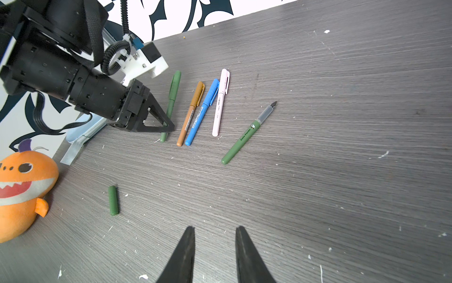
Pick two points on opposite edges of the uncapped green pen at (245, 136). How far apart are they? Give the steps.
True size ~ 12.5 cm
Opposite edges: (222, 163), (276, 101)
Size in the image = sqrt((276 - 222)**2 + (163 - 101)**2) = 82 px
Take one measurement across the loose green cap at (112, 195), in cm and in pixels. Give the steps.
True size ~ 5.8 cm
Opposite edges: (111, 185), (114, 215)
Size in the image = sqrt((114 - 111)**2 + (215 - 185)**2) = 30 px
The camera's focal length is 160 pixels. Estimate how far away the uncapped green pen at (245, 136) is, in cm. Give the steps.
Distance = focal length * true size / size in the image = 160 * 12.5 / 82 = 24.4 cm
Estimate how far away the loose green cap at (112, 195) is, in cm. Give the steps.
Distance = focal length * true size / size in the image = 160 * 5.8 / 30 = 30.9 cm
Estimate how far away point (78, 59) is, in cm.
20.6
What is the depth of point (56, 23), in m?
0.175
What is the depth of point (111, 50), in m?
0.219
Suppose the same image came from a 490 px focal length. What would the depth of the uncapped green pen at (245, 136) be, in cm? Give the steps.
Distance = focal length * true size / size in the image = 490 * 12.5 / 82 = 74.7 cm
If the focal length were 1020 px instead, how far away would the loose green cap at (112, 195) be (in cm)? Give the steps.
Distance = focal length * true size / size in the image = 1020 * 5.8 / 30 = 197.2 cm
